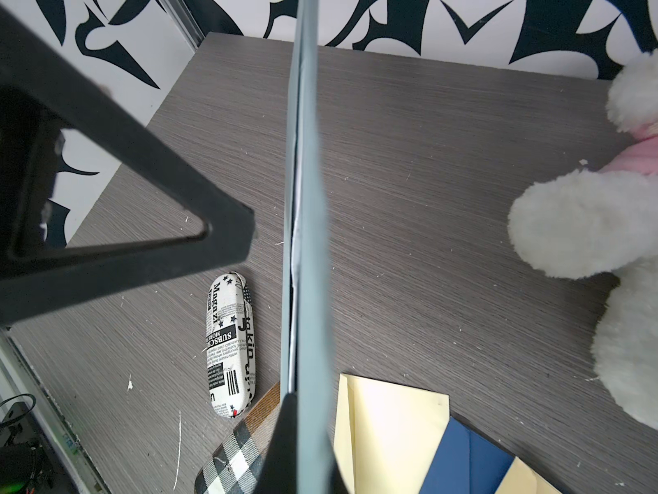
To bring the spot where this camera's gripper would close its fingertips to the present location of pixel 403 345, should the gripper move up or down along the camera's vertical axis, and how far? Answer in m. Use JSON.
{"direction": "down", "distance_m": 0.048}

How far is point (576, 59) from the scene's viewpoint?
0.367 metres

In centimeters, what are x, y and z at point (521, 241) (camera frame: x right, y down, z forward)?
(13.8, -0.3, 21.3)

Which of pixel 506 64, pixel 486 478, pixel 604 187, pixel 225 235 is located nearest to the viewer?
pixel 225 235

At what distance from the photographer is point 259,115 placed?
1.581ft

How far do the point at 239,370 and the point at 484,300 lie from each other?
0.893 feet

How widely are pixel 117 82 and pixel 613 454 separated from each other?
0.865m

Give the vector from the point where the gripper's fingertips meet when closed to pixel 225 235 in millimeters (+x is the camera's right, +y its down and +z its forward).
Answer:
(-25, -55, -11)

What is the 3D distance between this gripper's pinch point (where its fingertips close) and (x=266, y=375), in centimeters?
26.2

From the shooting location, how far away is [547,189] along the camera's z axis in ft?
0.671

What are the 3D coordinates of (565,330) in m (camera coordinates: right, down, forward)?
(0.220, 0.073, 0.277)

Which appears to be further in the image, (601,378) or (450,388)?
(450,388)

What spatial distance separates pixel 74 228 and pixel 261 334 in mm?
517

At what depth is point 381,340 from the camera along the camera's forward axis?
313 mm

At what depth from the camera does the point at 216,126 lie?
0.501 meters

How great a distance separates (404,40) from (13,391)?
0.822 metres

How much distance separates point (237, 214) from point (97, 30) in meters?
0.678

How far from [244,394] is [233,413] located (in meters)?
0.023

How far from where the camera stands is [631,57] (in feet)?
1.138

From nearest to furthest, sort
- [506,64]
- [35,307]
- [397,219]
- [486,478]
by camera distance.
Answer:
[35,307], [486,478], [397,219], [506,64]

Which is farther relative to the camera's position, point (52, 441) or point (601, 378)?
point (52, 441)

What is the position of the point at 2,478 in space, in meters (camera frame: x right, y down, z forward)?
(-0.425, 0.282, 0.320)

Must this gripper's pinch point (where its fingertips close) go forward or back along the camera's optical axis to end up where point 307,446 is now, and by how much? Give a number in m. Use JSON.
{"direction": "back", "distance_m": 0.023}

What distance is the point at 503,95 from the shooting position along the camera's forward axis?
381 millimetres

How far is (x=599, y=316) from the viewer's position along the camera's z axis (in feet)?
0.901

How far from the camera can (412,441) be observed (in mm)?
272
